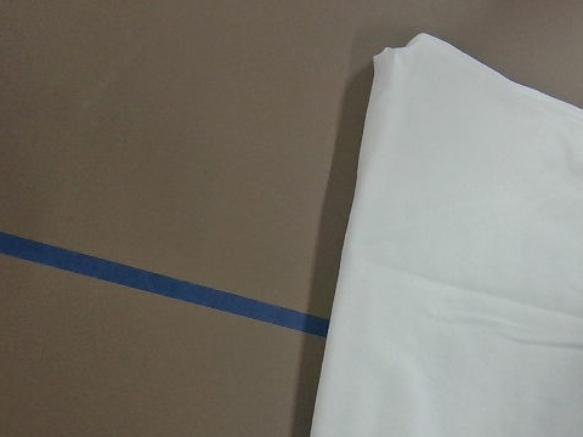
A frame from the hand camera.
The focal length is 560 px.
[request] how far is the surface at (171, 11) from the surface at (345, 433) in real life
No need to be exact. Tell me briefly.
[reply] I get 25 centimetres.
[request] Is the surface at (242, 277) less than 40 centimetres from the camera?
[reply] yes
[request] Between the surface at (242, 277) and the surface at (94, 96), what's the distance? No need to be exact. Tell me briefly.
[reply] Best guess: 12 centimetres.
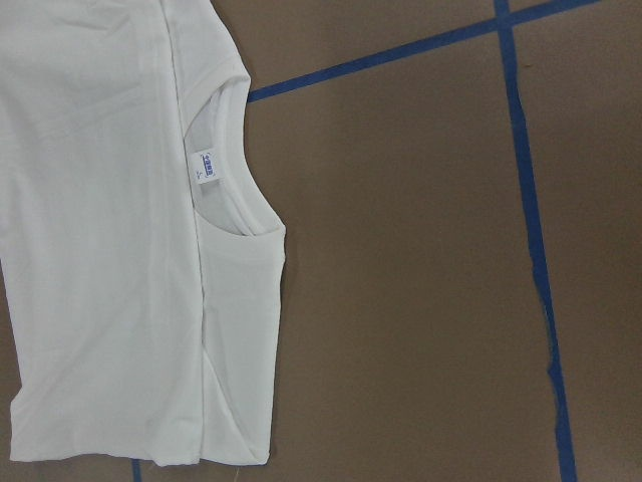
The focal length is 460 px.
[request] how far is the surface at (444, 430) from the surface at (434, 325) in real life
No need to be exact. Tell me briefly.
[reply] I get 8 centimetres.
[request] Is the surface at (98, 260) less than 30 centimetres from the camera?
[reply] no
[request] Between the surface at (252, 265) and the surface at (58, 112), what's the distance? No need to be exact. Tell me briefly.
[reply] Best guess: 30 centimetres.
